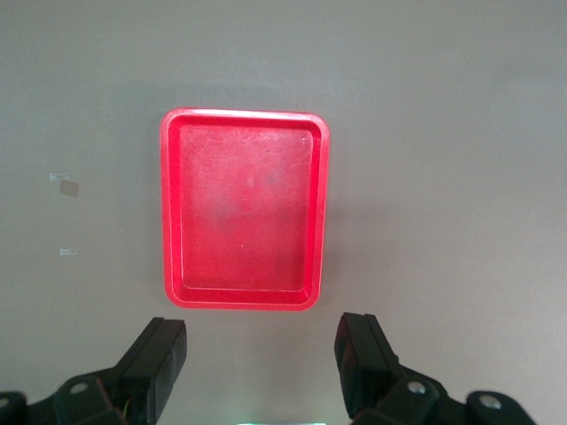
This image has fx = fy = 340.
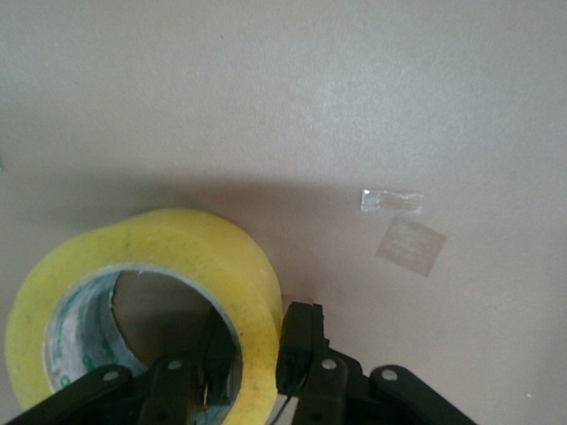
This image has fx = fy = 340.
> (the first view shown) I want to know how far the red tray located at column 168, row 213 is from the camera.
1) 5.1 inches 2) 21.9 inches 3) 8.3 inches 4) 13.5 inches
2
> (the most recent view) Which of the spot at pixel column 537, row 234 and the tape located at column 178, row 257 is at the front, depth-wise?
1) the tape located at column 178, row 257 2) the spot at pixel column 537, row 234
1
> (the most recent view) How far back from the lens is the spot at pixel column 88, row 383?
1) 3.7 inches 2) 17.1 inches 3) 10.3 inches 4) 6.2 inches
1
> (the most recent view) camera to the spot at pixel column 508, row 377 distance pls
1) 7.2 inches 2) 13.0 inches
1
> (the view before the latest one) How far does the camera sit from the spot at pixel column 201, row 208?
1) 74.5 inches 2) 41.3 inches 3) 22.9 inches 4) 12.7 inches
3
